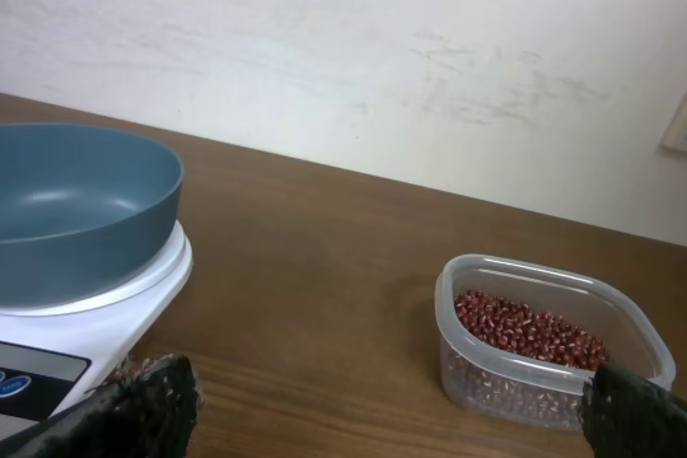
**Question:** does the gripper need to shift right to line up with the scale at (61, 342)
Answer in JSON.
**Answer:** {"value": false}

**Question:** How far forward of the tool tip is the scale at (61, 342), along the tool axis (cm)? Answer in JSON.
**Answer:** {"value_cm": 12.5}

